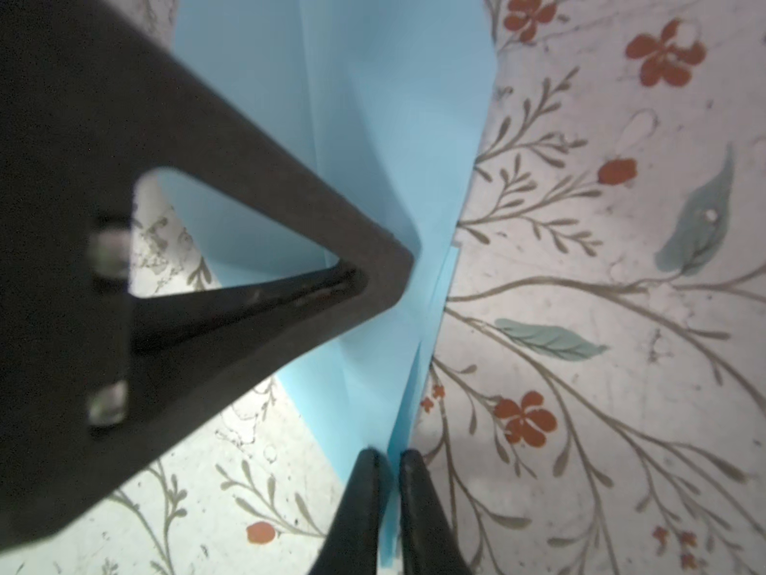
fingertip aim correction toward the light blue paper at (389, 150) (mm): right: 0 and up: 77
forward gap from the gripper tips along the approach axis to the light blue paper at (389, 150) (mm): 40
